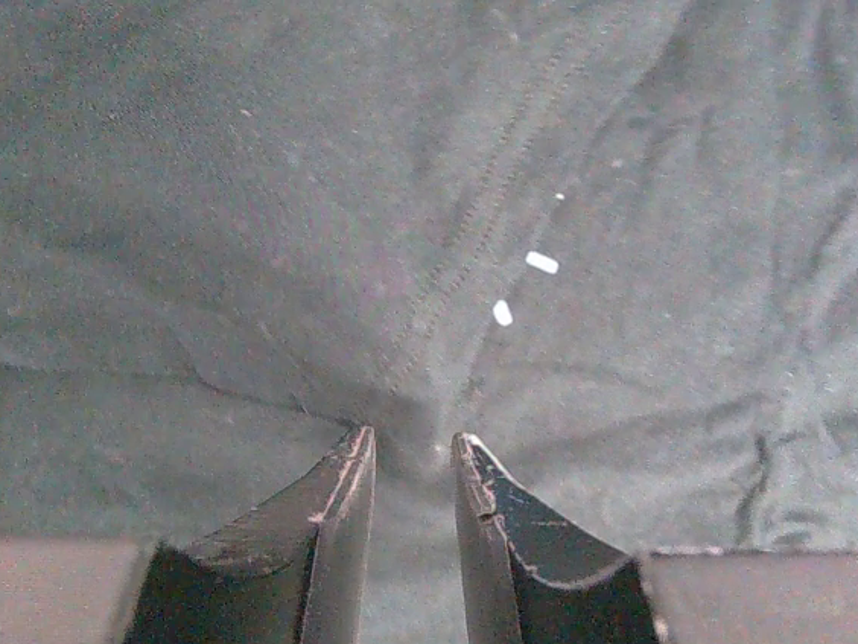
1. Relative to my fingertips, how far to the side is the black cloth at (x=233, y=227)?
0.043m to the left, roughly.
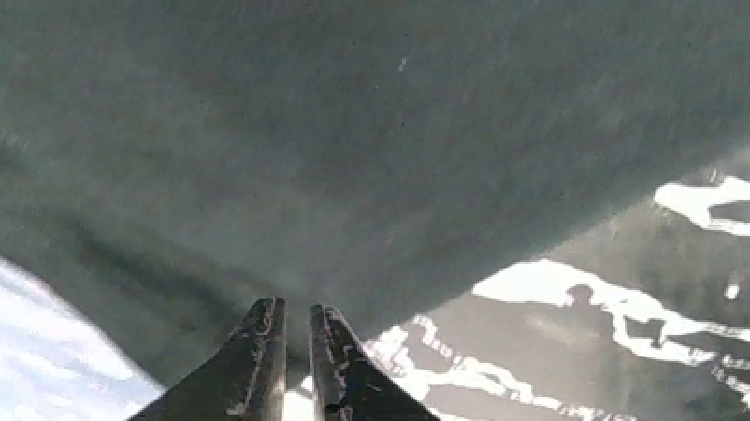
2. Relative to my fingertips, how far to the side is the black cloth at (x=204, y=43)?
0.018m to the left, roughly.
